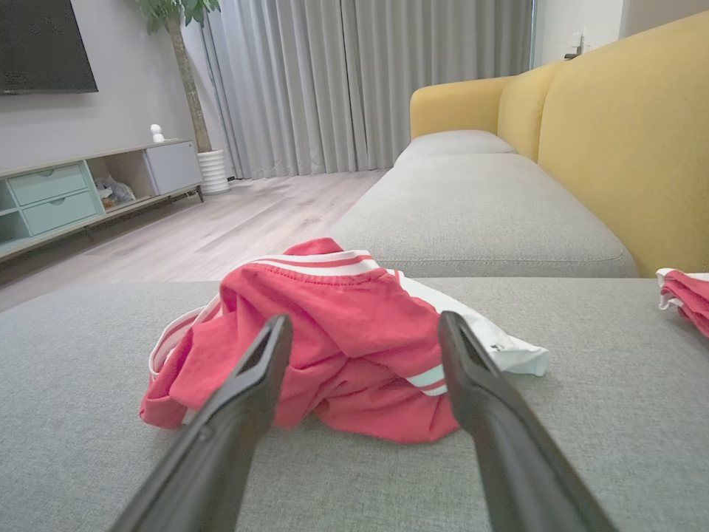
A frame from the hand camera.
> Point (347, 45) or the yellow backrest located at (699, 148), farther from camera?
point (347, 45)
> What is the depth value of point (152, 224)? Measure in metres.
2.57 meters
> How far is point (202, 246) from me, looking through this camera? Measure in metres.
1.94 meters
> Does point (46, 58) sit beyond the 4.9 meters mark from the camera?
no
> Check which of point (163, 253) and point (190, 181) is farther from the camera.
point (190, 181)
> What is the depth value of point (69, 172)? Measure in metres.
2.01 meters
